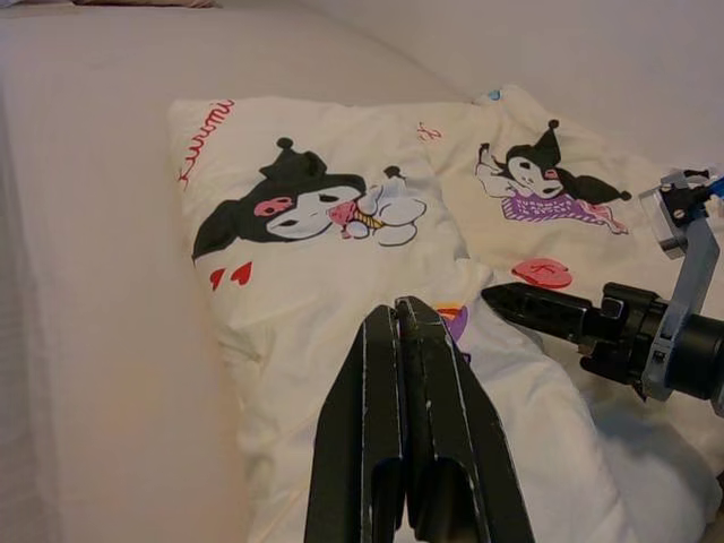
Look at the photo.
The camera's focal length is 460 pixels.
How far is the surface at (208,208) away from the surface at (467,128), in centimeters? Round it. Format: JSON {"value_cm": 48}
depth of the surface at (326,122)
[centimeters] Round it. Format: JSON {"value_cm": 58}
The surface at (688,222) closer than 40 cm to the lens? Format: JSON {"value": true}
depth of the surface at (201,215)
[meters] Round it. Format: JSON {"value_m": 0.47}
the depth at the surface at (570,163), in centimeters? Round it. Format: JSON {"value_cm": 77}
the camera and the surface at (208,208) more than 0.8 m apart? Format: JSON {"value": false}
